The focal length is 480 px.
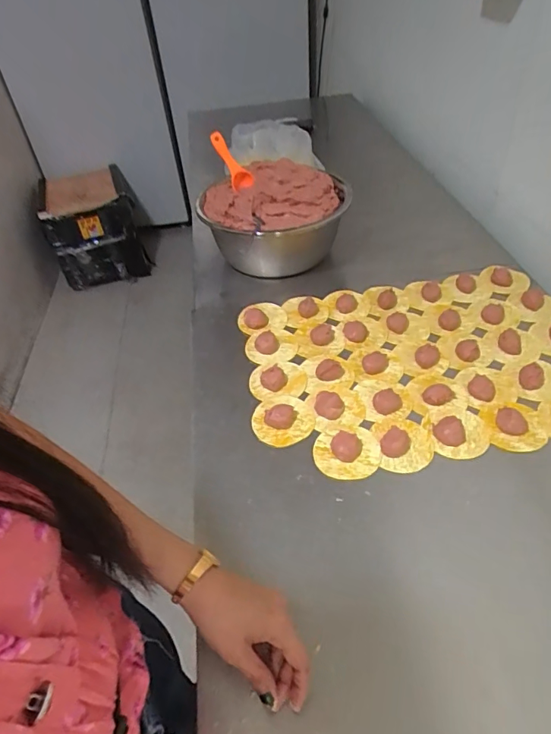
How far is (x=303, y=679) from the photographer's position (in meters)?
0.399

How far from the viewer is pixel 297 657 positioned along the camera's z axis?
1.300 feet

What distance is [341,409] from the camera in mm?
656

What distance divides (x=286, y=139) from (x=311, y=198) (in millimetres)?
293

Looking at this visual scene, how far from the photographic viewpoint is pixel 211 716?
418 millimetres

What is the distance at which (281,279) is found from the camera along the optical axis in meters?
0.909

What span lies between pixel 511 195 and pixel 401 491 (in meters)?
0.872

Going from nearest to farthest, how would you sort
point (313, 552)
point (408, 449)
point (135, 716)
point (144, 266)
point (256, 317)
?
point (135, 716)
point (313, 552)
point (408, 449)
point (256, 317)
point (144, 266)

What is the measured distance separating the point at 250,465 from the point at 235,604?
21.5 cm

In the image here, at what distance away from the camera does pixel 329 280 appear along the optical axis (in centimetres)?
86.0

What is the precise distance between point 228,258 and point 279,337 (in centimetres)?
22.5

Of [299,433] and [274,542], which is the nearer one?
[274,542]

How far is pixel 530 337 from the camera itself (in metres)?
0.728

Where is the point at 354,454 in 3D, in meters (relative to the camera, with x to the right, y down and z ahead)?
(0.098, 0.109, 0.594)

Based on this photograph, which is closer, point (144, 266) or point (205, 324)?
point (205, 324)

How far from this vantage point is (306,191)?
882 millimetres

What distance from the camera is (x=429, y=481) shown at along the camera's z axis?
0.572 m

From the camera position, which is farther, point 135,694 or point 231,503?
point 231,503

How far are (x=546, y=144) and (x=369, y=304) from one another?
1.480 feet

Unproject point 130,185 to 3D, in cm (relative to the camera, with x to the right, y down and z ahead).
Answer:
(-78.1, -98.2, 257.1)

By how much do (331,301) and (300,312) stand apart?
2.41 inches

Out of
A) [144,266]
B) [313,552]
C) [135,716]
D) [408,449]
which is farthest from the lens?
[144,266]

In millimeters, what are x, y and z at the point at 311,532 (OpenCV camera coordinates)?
(41, 188, 541)
